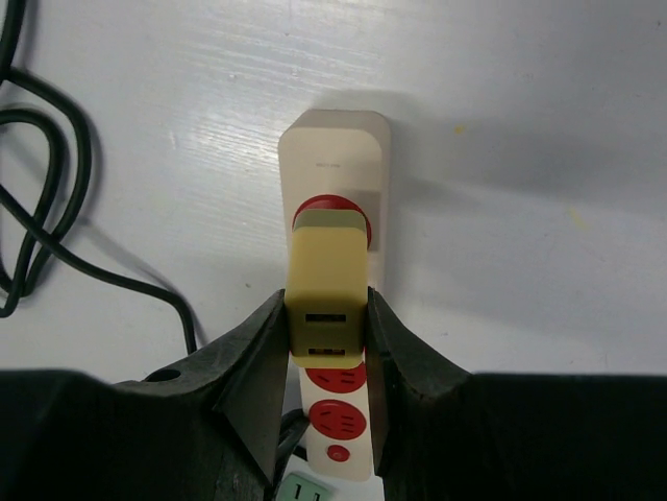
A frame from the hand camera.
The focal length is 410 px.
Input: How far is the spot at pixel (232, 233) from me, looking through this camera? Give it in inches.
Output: 9.3
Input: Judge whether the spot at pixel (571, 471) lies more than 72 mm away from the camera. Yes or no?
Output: No.
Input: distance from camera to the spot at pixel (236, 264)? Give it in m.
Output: 0.249
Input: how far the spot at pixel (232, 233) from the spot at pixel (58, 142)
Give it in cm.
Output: 10.5
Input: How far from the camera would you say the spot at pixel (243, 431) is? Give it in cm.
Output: 7.3
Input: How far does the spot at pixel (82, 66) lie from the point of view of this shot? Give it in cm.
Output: 20.2
